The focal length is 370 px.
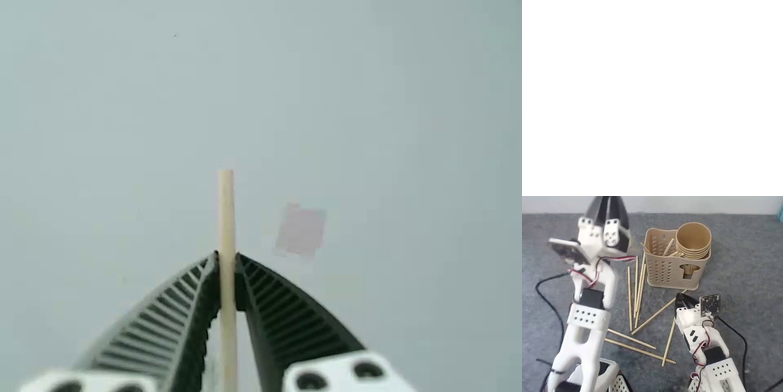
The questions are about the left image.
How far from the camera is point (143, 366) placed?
0.078 meters
